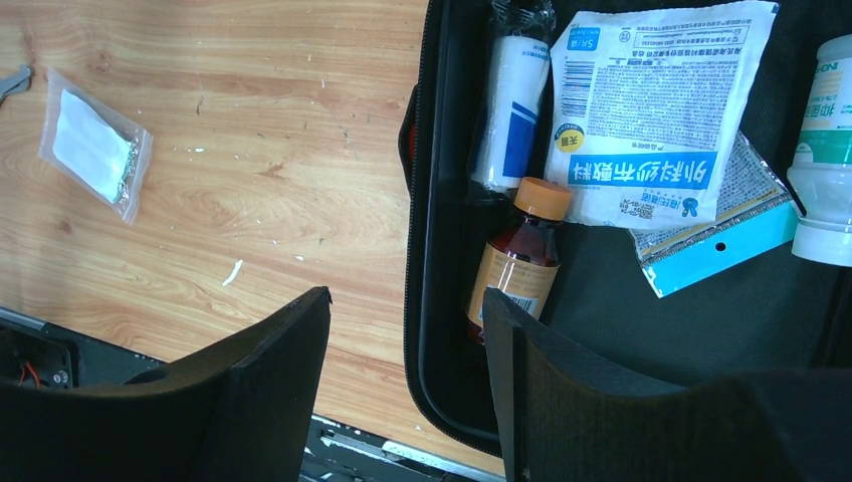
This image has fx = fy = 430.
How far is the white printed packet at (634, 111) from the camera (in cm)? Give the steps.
Real span: about 8.6 cm
Edges: (555, 108), (740, 117)
Span in pixels = sqrt((740 - 555)^2 + (117 - 108)^2) = 185 px
Distance = focal length * real span / span in pixels = 430 * 8.6 / 185 = 20.0 cm
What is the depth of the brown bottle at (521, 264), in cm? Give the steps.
Real span: about 4.1 cm
Edges: (484, 253), (555, 275)
Span in pixels = sqrt((555 - 484)^2 + (275 - 253)^2) = 74 px
Distance = focal length * real span / span in pixels = 430 * 4.1 / 74 = 23.8 cm
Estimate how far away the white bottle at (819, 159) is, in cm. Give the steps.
Real span: about 9.9 cm
Edges: (819, 47), (819, 261)
Span in pixels = 261 - 47 = 214 px
Distance = focal length * real span / span in pixels = 430 * 9.9 / 214 = 19.9 cm
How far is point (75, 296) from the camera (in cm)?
44.6
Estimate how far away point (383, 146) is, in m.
0.305
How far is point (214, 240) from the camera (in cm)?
37.1
